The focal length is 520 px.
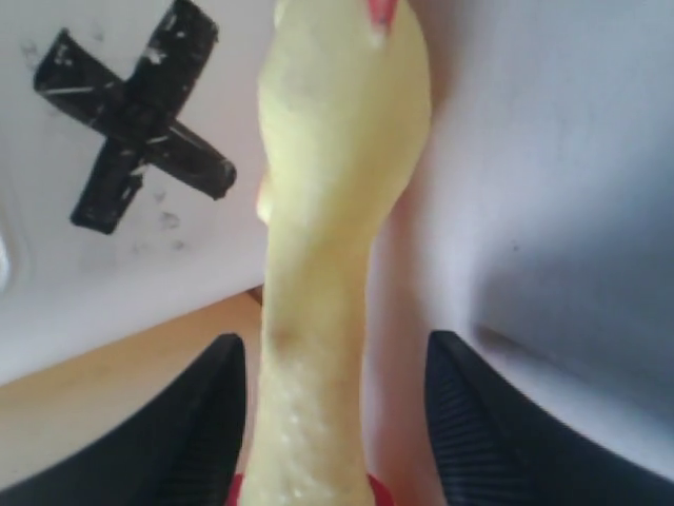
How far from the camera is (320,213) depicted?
0.108m

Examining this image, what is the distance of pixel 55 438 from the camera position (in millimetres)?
173

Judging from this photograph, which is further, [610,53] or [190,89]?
[190,89]

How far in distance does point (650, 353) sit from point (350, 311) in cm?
6.0

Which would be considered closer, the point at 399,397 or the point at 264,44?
the point at 264,44

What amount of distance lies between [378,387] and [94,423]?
98 millimetres

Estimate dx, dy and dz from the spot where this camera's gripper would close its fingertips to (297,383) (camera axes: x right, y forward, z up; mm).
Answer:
(-11, 6, -3)

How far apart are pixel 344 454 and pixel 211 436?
0.164 ft

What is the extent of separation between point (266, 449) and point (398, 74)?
9.6 centimetres

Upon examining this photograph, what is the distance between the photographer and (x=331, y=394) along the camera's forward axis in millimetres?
126

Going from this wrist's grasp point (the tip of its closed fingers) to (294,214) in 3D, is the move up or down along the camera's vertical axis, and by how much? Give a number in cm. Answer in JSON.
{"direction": "up", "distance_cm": 3.7}

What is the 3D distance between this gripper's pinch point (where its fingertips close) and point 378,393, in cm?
6.1

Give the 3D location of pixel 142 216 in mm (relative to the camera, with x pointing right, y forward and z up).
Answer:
(-51, 138, 4)

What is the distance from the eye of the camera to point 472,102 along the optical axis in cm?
11.1

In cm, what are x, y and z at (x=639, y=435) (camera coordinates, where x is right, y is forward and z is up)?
(5.6, 9.6, -3.8)

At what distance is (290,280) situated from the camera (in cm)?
12.0

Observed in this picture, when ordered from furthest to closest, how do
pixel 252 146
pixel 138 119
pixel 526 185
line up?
pixel 252 146
pixel 138 119
pixel 526 185

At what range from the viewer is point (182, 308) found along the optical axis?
0.166m

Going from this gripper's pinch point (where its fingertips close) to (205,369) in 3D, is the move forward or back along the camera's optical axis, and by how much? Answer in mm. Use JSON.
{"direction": "back", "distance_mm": 23}

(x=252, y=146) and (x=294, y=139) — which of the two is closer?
(x=294, y=139)

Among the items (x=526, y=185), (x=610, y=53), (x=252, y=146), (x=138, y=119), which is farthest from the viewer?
(x=252, y=146)

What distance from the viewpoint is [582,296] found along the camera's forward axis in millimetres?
99

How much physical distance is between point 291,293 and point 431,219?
0.131ft

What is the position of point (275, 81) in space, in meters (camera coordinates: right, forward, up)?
(-0.012, 0.102, 0.029)

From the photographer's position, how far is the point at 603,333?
9.7cm

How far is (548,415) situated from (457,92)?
6.7 cm

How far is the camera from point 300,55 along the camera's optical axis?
99 mm
